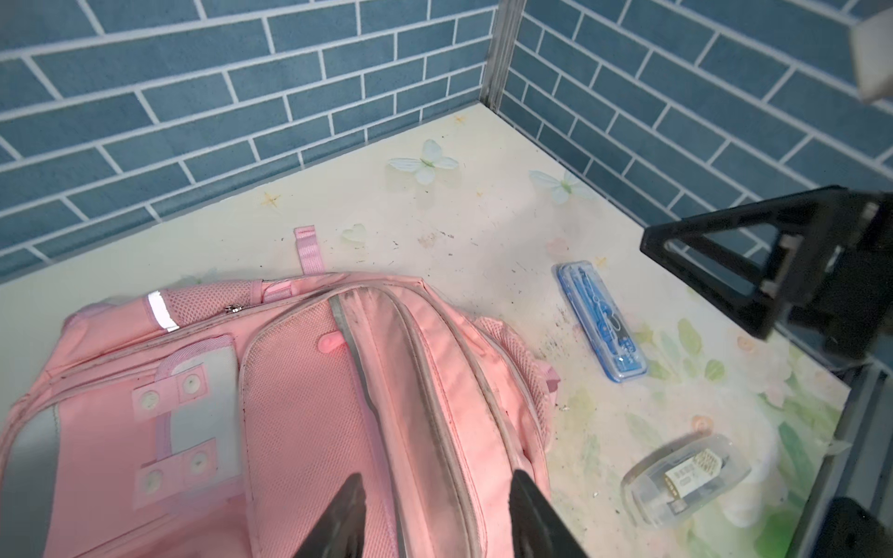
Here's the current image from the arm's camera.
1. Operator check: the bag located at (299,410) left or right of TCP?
left
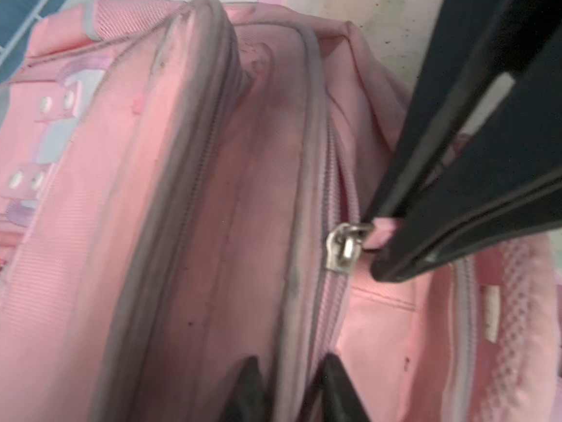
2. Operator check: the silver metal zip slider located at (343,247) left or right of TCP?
right
